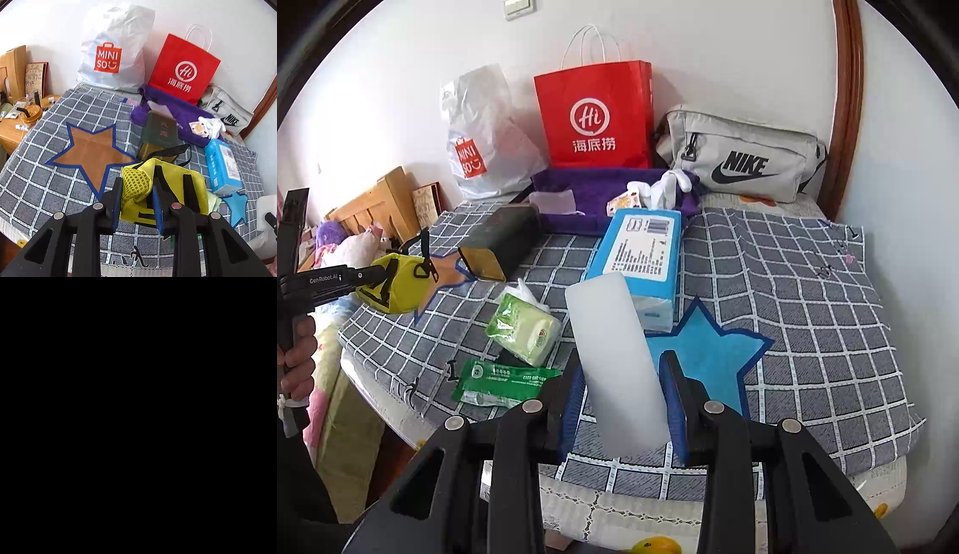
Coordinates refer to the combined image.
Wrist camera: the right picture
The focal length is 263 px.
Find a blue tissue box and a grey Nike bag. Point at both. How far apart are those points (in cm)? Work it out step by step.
Blue tissue box: at (644, 256), depth: about 27.5 cm
Grey Nike bag: at (741, 158), depth: about 43.2 cm
Offset in the image plane: about 30.8 cm
Depth offset = 43.2 - 27.5 = 15.7 cm
Total distance = sqrt(offset in the image plane^2 + depth offset^2) = sqrt(30.8^2 + 15.7^2) = 34.6 cm
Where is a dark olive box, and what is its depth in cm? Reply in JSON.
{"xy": [498, 248], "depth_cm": 32.0}
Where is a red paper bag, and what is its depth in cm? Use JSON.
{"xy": [596, 120], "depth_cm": 45.5}
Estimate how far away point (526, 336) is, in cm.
24.2
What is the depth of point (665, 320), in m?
0.261
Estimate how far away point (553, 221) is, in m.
0.405
